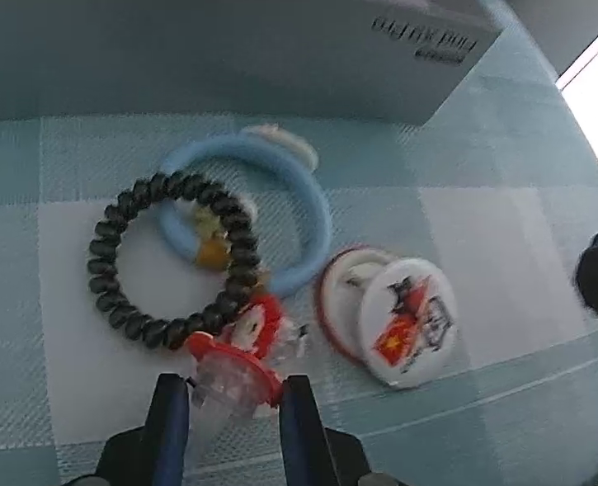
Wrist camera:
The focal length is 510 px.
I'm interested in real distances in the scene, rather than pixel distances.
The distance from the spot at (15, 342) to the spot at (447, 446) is 14.0cm.
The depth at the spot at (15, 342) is 12.4cm.
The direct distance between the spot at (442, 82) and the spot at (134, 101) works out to 12.0cm.
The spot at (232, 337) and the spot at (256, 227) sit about 4.3cm from each other.
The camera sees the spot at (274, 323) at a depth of 13.4cm.
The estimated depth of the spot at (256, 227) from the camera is 16.8cm.
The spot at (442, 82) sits 19.4cm from the camera.
